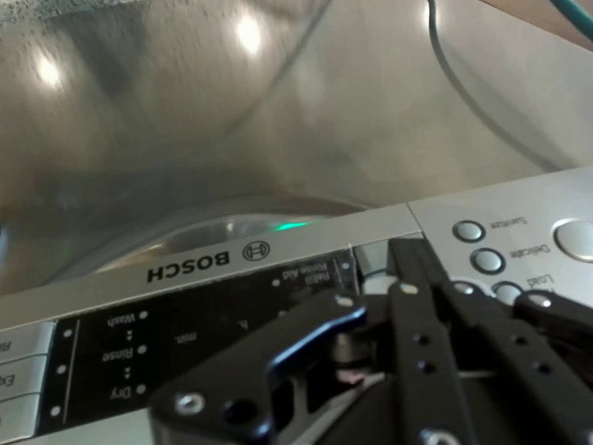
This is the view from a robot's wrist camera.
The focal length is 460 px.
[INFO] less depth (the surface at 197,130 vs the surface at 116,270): surface at 116,270
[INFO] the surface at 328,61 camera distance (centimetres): 41.2
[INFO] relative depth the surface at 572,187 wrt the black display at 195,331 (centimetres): 2.8
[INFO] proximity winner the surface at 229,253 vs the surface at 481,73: surface at 229,253
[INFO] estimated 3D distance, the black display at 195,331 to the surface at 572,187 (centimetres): 17.3
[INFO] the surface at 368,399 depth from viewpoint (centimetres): 8.8
